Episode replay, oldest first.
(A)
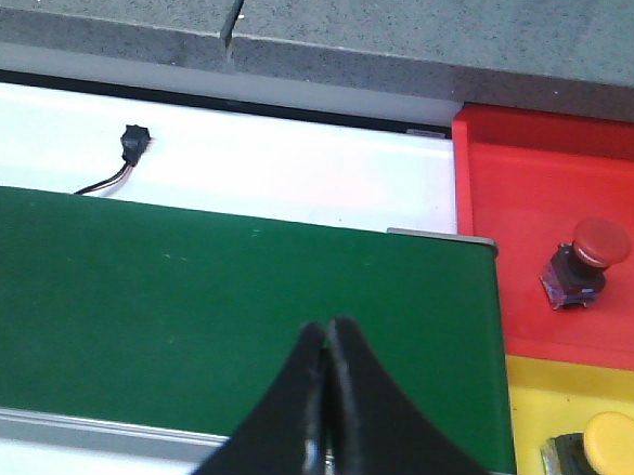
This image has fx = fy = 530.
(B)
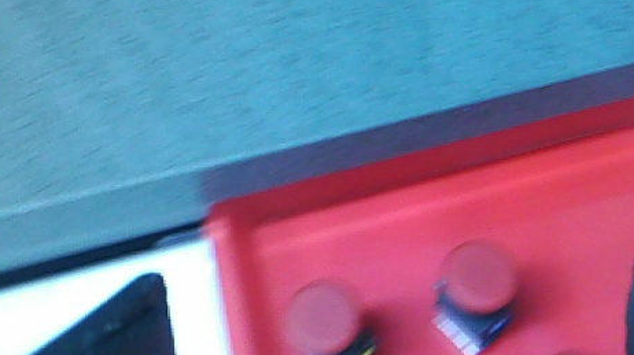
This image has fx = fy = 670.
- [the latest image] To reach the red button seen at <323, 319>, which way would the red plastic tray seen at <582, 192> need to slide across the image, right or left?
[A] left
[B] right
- [A]
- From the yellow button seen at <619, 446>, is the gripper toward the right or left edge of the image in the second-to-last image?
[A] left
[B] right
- [A]
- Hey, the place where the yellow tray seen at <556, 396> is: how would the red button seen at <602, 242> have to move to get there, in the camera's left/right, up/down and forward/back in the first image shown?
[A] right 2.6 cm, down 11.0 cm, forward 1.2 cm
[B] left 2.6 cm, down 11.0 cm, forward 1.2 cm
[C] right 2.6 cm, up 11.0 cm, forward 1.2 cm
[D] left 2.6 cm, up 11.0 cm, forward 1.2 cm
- [B]
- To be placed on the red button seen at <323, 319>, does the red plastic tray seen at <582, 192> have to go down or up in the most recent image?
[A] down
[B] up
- [A]
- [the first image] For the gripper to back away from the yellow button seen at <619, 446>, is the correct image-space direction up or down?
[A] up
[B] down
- [A]
